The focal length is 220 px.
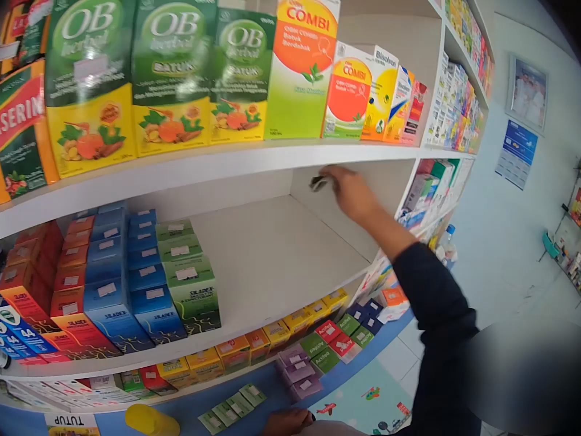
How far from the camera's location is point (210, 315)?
0.824 feet

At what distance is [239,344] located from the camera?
0.361 meters

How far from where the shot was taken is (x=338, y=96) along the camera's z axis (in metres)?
0.181

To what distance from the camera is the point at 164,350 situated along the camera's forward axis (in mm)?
229

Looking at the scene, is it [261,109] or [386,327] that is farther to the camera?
[386,327]

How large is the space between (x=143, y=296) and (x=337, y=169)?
1.162ft

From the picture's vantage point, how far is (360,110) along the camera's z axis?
20.3 cm

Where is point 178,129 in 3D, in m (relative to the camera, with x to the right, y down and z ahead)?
(-0.070, -0.057, 0.121)

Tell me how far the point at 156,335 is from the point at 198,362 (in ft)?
0.514

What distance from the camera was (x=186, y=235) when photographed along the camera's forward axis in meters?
0.255

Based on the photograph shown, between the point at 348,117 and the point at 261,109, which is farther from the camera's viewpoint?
the point at 348,117

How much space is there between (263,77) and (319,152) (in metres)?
0.082

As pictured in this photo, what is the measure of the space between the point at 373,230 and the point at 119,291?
1.126ft

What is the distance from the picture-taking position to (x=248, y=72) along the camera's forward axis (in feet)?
0.410

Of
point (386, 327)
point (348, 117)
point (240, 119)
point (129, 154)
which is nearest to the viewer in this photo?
point (129, 154)

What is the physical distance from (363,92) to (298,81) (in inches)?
3.13

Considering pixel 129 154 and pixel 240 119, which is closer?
pixel 129 154

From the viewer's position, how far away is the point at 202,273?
214mm

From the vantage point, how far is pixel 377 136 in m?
0.239

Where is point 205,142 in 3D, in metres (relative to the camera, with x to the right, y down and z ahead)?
(-0.057, -0.052, 0.139)

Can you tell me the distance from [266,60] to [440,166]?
558 mm

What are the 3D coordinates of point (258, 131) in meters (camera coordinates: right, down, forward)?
(-0.023, -0.065, 0.159)

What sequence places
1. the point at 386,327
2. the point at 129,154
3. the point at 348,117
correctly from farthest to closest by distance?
the point at 386,327, the point at 348,117, the point at 129,154
